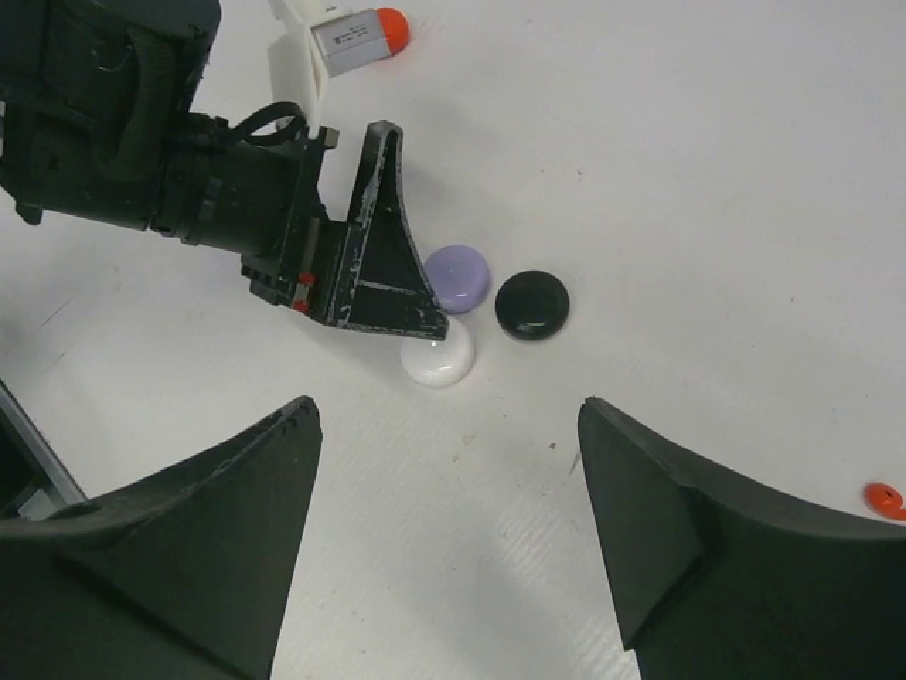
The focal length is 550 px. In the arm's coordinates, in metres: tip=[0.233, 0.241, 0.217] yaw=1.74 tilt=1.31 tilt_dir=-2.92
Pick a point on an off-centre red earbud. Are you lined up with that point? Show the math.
Off-centre red earbud: pixel (882, 496)
Spot straight below the gripper: (515, 508)
Gap right in the image: about 0.197 m
Gap up in the image: about 0.001 m
Image right, in the arm's axes = (cos(yaw), sin(yaw)) = (cos(1.74), sin(1.74)) = (-0.168, 0.986)
Image up, in the arm's axes = (-sin(yaw), cos(yaw)) = (-0.986, -0.168)
Move = gap right * image right + gap up * image up = 0.197 * (-0.168, 0.986) + 0.001 * (-0.986, -0.168) = (-0.034, 0.194) m
Target = tip + move = (0.233, 0.241) + (-0.034, 0.194) = (0.199, 0.435) m
Distance to move = sqrt((-0.034)^2 + 0.194^2) = 0.197 m
Lined up (within 0.02 m)? 0.197 >= 0.02, so no
